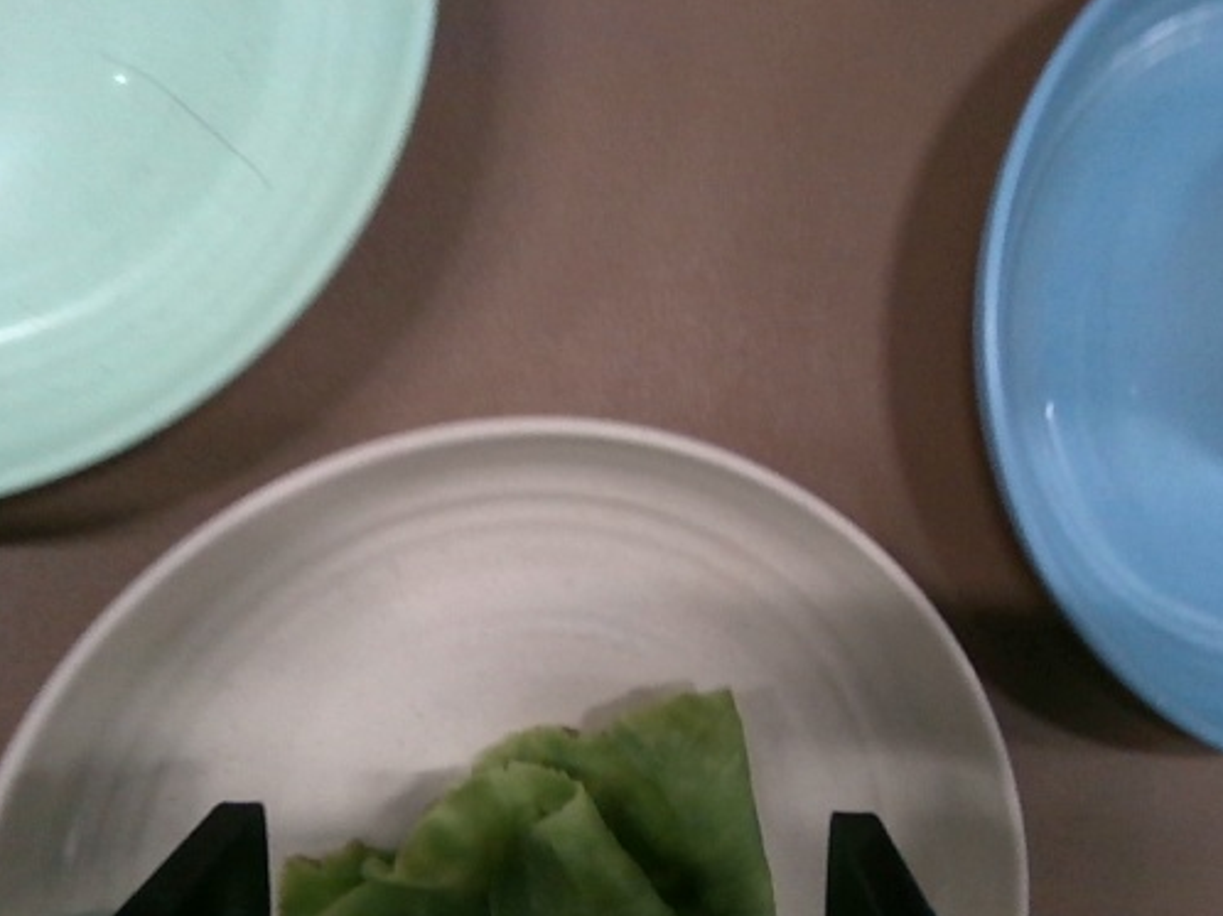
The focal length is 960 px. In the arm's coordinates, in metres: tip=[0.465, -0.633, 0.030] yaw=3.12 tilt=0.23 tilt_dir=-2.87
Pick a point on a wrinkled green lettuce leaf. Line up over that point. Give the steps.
Wrinkled green lettuce leaf: pixel (602, 895)
Where the gripper would land: (544, 844)
Offset right in the picture ≈ 0.010 m
Offset up in the picture ≈ -0.010 m
Picture right, in the arm's axes = (cos(yaw), sin(yaw)) = (cos(3.12), sin(3.12)) = (-1.000, 0.022)
Picture up, in the arm's axes = (-sin(yaw), cos(yaw)) = (-0.022, -1.000)
Move = offset right × picture right + offset up × picture up = 0.010 × (-1.000, 0.022) + (-0.010) × (-0.022, -1.000) = (-0.010, 0.010) m
Goal = tip + move = (0.465, -0.633) + (-0.010, 0.010) = (0.455, -0.623) m
Distance to move = √((-0.010)² + 0.010²) = 0.014 m
Lined up already (within 0.02 m)? 0.014 < 0.02, so yes
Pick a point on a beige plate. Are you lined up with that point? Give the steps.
Beige plate: pixel (480, 563)
Where the gripper would land: (544, 844)
Offset right in the picture ≈ -0.009 m
Offset up in the picture ≈ 0.049 m
Picture right, in the arm's axes = (cos(yaw), sin(yaw)) = (cos(3.12), sin(3.12)) = (-1.000, 0.022)
Picture up, in the arm's axes = (-sin(yaw), cos(yaw)) = (-0.022, -1.000)
Move = offset right × picture right + offset up × picture up = -0.009 × (-1.000, 0.022) + 0.049 × (-0.022, -1.000) = (0.008, -0.049) m
Goal = tip + move = (0.465, -0.633) + (0.008, -0.049) = (0.473, -0.682) m
Distance to move = √(0.008² + (-0.049)²) = 0.050 m
Lined up (within 0.02 m)? 0.050 ≥ 0.02, so no
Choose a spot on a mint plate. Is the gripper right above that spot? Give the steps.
Mint plate: pixel (87, 168)
Where the gripper would land: (544, 844)
Offset right in the picture ≈ -0.078 m
Offset up in the picture ≈ 0.123 m
Picture right, in the arm's axes = (cos(yaw), sin(yaw)) = (cos(3.12), sin(3.12)) = (-1.000, 0.022)
Picture up, in the arm's axes = (-sin(yaw), cos(yaw)) = (-0.022, -1.000)
Move = offset right × picture right + offset up × picture up = -0.078 × (-1.000, 0.022) + 0.123 × (-0.022, -1.000) = (0.075, -0.125) m
Goal = tip + move = (0.465, -0.633) + (0.075, -0.125) = (0.540, -0.758) m
Distance to move = √(0.075² + (-0.125)²) = 0.146 m
Lined up (within 0.02 m)? 0.146 ≥ 0.02, so no
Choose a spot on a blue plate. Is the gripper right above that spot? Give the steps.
Blue plate: pixel (1143, 389)
Where the gripper would land: (544, 844)
Offset right in the picture ≈ 0.145 m
Offset up in the picture ≈ 0.083 m
Picture right, in the arm's axes = (cos(yaw), sin(yaw)) = (cos(3.12), sin(3.12)) = (-1.000, 0.022)
Picture up, in the arm's axes = (-sin(yaw), cos(yaw)) = (-0.022, -1.000)
Move = offset right × picture right + offset up × picture up = 0.145 × (-1.000, 0.022) + 0.083 × (-0.022, -1.000) = (-0.147, -0.080) m
Goal = tip + move = (0.465, -0.633) + (-0.147, -0.080) = (0.318, -0.713) m
Distance to move = √((-0.147)² + (-0.080)²) = 0.167 m
Lined up (within 0.02 m)? 0.167 ≥ 0.02, so no
